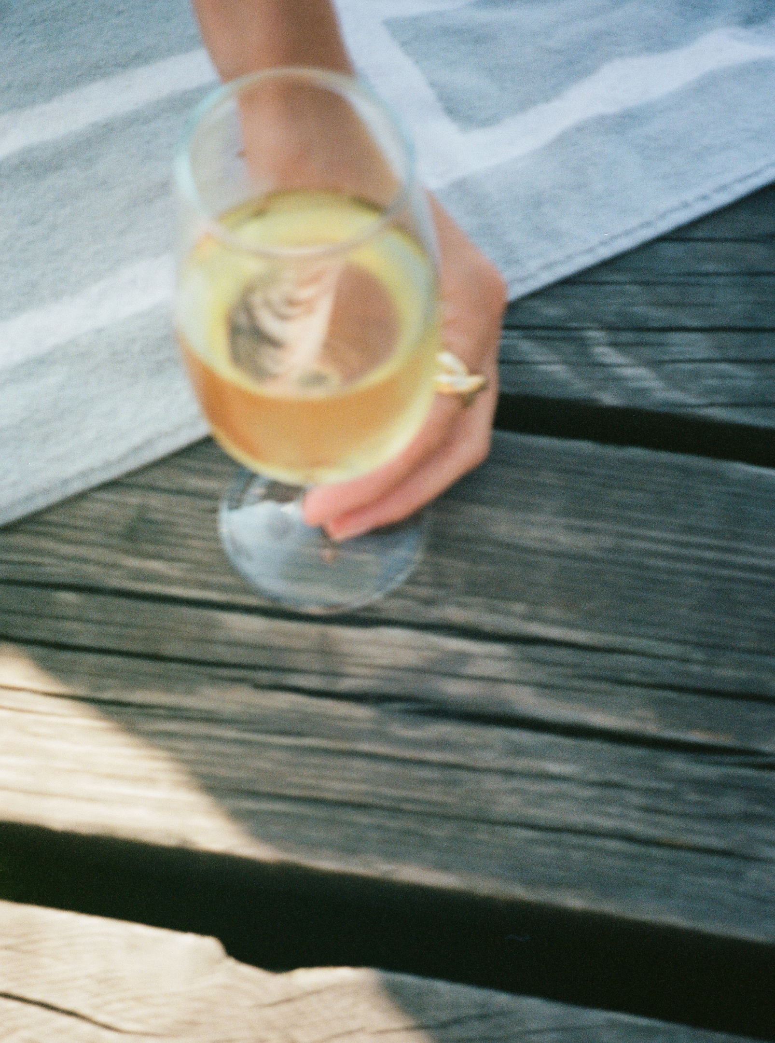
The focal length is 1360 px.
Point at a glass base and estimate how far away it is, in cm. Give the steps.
Location: (310, 551)
Endpoints: (218, 521), (404, 578)
Size in pixels = √((404 - 218)² + (578 - 521)²) = 195 px
Physical size ≈ 6.9 cm
Distance = focal length × physical size / size in pixels = 1360 × 6.9 / 195 = 48.1 cm
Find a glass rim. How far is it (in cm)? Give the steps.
Location: (324, 82)
Endpoints: (173, 162), (415, 158)
Size in pixels = √((415 - 173)² + (162 - 158)²) = 242 px
Physical size ≈ 6.5 cm
Distance = focal length × physical size / size in pixels = 1360 × 6.5 / 242 = 36.5 cm
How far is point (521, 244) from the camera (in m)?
0.534
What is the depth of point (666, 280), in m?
0.527
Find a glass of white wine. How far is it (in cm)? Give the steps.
Location: (304, 319)
Endpoints: (291, 69), (325, 611)
Size in pixels = √((325 - 291)² + (611 - 69)²) = 543 px
Physical size ≈ 15.3 cm
Distance = focal length × physical size / size in pixels = 1360 × 15.3 / 543 = 38.3 cm
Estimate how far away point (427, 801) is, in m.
0.433
